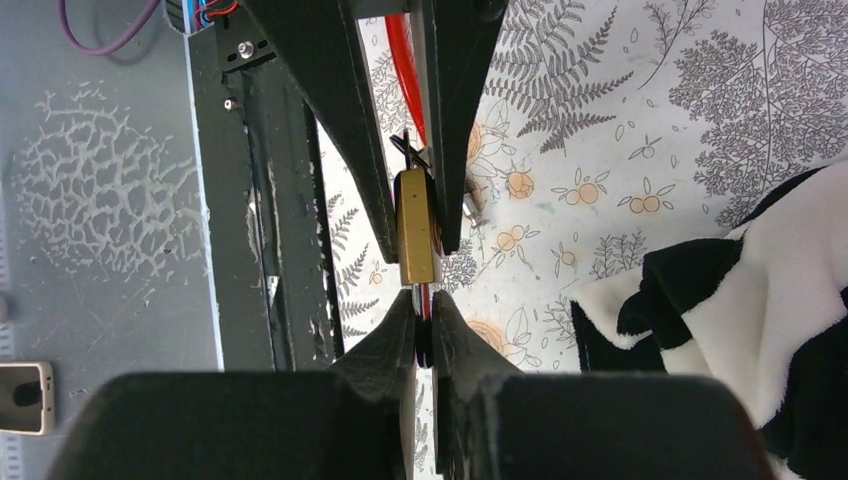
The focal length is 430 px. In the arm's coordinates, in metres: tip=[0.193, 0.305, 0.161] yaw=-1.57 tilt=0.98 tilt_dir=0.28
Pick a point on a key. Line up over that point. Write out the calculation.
Key: at (424, 298)
Going straight down, the gripper lands at: (515, 283)
Error right in the image ≈ 0.012 m (measured in the arm's xy plane; from this camera angle, the point appears left of the landing spot)
Error up in the image ≈ 0.002 m
Image right, in the arm's axes = (cos(yaw), sin(yaw)) = (cos(-1.57), sin(-1.57)) = (0.001, -1.000)
Image up, in the arm's axes = (-sin(yaw), cos(yaw)) = (1.000, 0.001)
Move = error right * image right + error up * image up = 0.012 * (0.001, -1.000) + 0.002 * (1.000, 0.001) = (0.002, -0.012) m
New position = tip + move = (0.193, 0.305) + (0.002, -0.012) = (0.195, 0.293) m
Distance to move = sqrt(0.002^2 + (-0.012)^2) = 0.012 m
Lined up before moving (within 0.02 m)? 0.012 < 0.02, so yes
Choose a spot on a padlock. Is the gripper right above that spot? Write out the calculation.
Padlock: at (417, 225)
Going straight down, the gripper lands at: (515, 283)
Error right in the image ≈ 0.012 m (measured in the arm's xy plane; from this camera angle, the point appears left of the landing spot)
Error up in the image ≈ 0.022 m
Image right, in the arm's axes = (cos(yaw), sin(yaw)) = (cos(-1.57), sin(-1.57)) = (0.001, -1.000)
Image up, in the arm's axes = (-sin(yaw), cos(yaw)) = (1.000, 0.001)
Move = error right * image right + error up * image up = 0.012 * (0.001, -1.000) + 0.022 * (1.000, 0.001) = (0.022, -0.012) m
New position = tip + move = (0.193, 0.305) + (0.022, -0.012) = (0.215, 0.293) m
Distance to move = sqrt(0.022^2 + (-0.012)^2) = 0.025 m
Lined up (within 0.02 m)? 0.025 >= 0.02, so no
